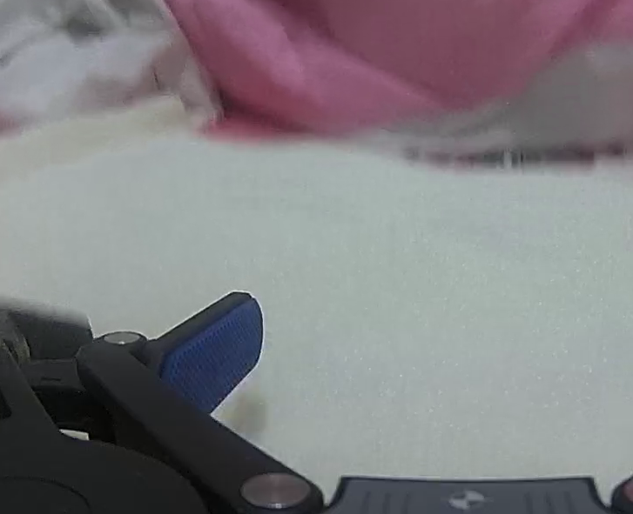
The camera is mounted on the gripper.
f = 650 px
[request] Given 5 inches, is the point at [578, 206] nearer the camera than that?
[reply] No.
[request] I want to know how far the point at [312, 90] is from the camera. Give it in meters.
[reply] 0.431 meters.
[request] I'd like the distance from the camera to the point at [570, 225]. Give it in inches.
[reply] 10.1 inches.
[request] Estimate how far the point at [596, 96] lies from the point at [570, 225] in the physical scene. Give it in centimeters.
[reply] 15.5 centimeters.
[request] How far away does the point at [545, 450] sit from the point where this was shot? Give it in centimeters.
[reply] 15.4 centimeters.
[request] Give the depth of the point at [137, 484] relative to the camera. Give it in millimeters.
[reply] 63 millimeters.
